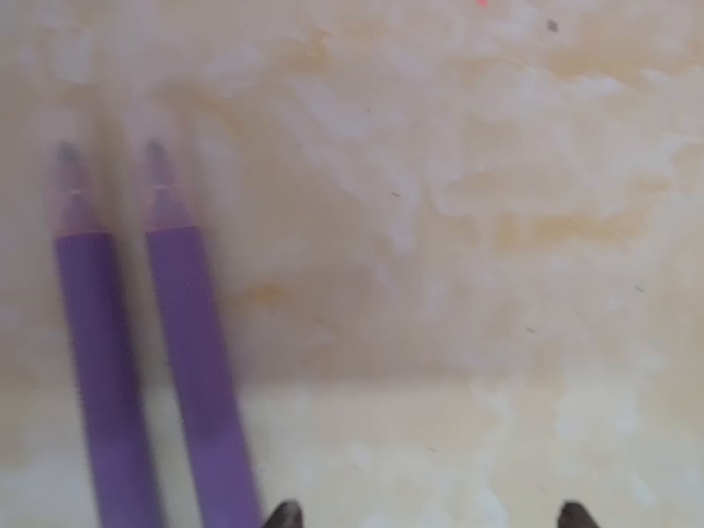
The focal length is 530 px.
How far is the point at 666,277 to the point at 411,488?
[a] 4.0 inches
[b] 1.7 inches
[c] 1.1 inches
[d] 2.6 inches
a
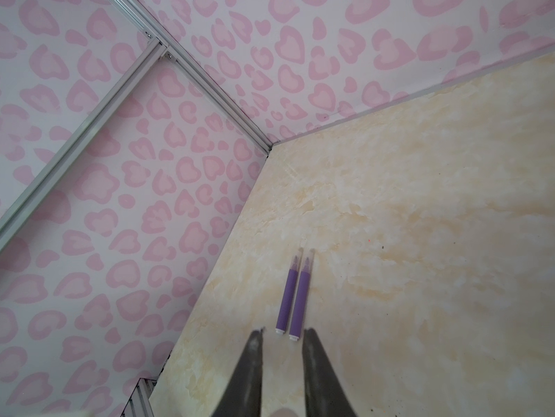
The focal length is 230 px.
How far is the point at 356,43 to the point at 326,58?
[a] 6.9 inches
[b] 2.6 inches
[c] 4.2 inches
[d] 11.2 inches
b
